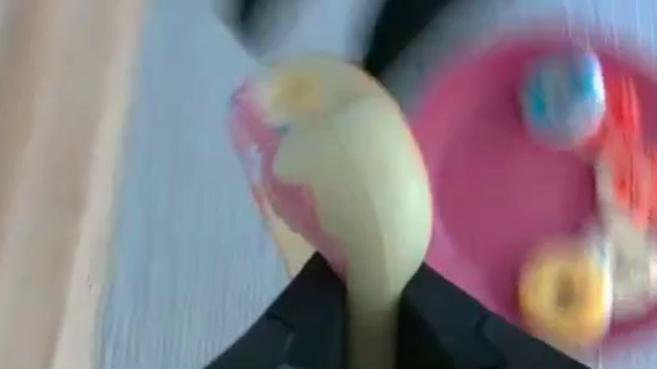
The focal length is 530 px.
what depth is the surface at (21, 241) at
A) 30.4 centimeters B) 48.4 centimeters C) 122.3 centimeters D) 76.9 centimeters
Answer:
A
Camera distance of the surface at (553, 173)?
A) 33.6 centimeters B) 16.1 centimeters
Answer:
A
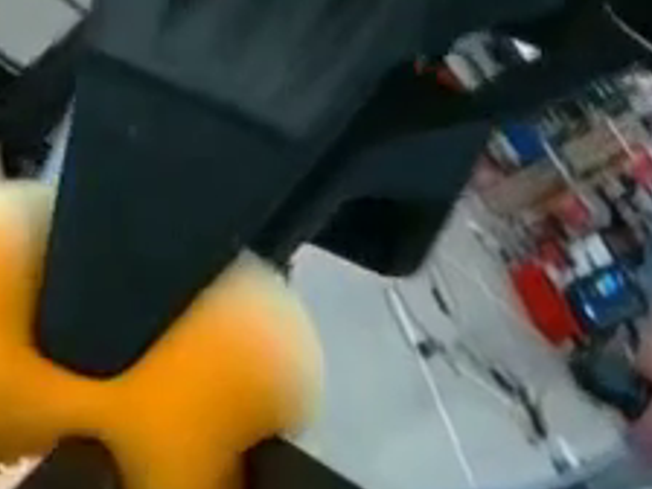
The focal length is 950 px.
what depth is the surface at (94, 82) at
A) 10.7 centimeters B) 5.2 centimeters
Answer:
A
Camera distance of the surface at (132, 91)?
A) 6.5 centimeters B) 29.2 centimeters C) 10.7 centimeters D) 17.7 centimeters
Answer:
C
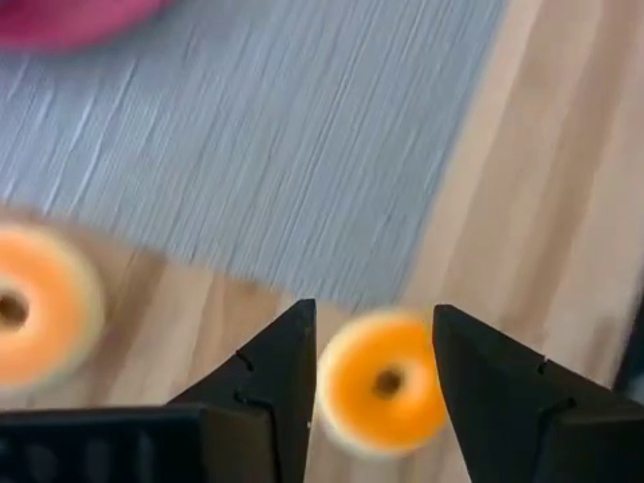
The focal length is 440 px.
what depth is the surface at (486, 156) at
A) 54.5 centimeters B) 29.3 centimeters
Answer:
B
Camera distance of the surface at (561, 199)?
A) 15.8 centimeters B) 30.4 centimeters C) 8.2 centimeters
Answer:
B
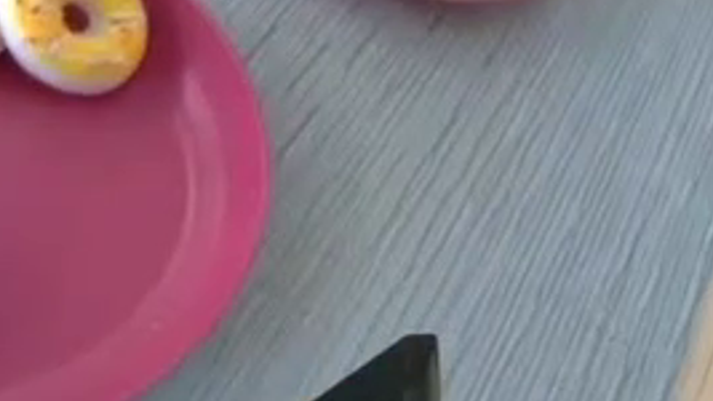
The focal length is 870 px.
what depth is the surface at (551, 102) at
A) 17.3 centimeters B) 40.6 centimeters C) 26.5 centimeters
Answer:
B
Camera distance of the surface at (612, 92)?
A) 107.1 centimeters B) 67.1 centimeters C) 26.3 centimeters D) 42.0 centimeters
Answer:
D
